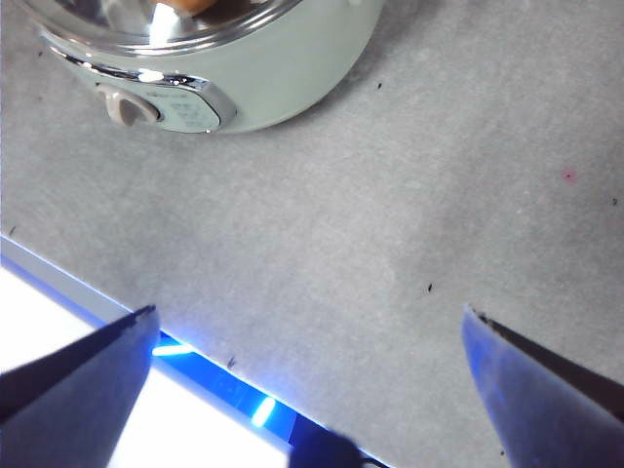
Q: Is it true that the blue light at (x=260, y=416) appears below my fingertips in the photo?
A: yes
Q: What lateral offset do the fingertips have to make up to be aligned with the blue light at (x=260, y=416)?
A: 0.4 in to the left
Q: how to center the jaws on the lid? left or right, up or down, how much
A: 3.8 in to the left and 3.3 in up
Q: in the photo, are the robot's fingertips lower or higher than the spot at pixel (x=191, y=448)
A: higher
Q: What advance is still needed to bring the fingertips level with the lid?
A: about 5.6 in
